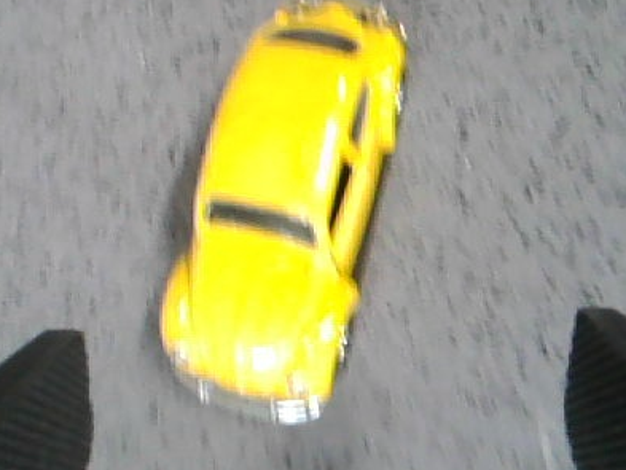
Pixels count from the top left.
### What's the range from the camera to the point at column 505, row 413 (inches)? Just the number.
8.1

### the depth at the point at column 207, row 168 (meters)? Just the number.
0.199

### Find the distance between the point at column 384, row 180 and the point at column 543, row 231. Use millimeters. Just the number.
48

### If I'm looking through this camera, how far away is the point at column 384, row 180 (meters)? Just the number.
0.229

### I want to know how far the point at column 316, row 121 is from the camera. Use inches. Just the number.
7.5

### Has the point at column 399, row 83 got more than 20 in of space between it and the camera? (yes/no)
No.

